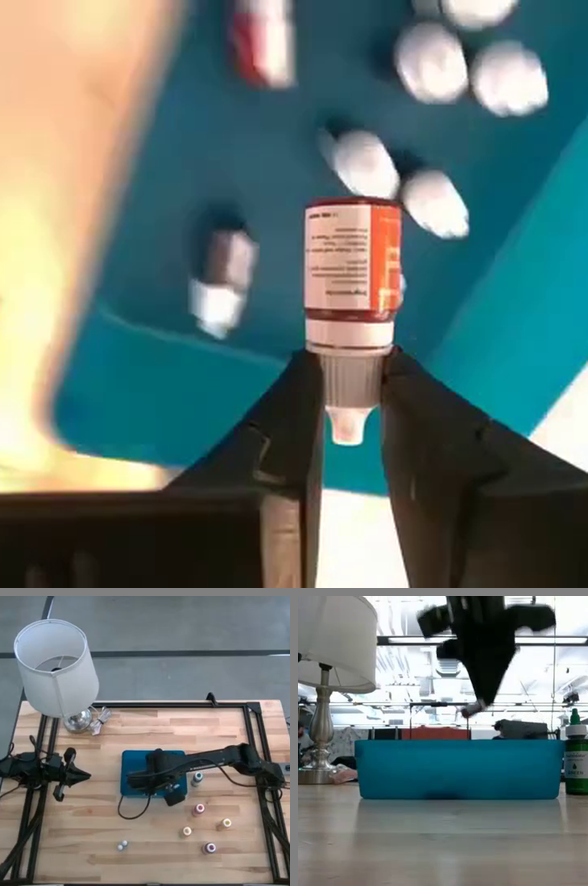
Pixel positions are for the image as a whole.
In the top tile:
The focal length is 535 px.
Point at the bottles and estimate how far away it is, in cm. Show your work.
Location: (433, 66)
Edge pixels: (396, 67), (464, 58)
Size in pixels = √((464 − 396)² + (67 − 58)²) = 69 px
Real size ≈ 2.1 cm
Distance from the camera = focal length × real size ÷ size in pixels = 535 × 2.1 ÷ 69 = 16.3 cm
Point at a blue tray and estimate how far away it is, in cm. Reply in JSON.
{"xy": [557, 246], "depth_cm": 25.7}
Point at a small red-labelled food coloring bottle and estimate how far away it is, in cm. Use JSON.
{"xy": [352, 280], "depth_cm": 9.8}
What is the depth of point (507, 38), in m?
0.20
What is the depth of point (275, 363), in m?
0.26
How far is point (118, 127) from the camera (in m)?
0.19
